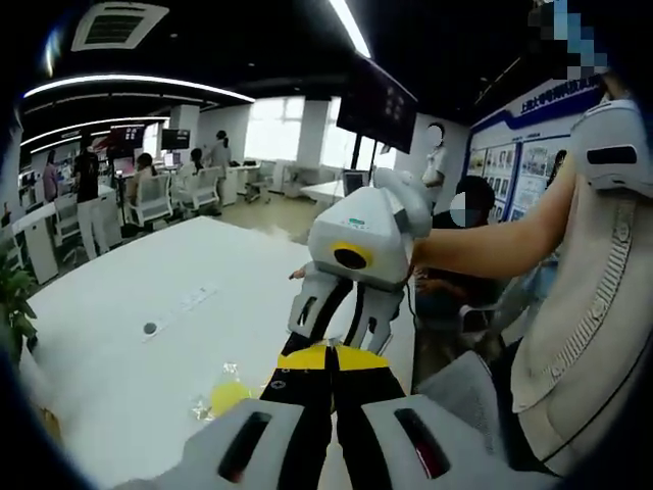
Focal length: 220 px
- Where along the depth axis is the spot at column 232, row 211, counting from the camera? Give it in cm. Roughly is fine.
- 371cm
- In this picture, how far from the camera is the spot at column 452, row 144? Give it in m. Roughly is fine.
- 3.65m
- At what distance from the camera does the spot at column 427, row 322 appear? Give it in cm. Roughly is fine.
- 109cm
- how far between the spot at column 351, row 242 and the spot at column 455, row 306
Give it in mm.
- 1105mm
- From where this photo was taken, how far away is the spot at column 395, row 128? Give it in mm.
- 933mm
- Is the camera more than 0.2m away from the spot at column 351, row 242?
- no
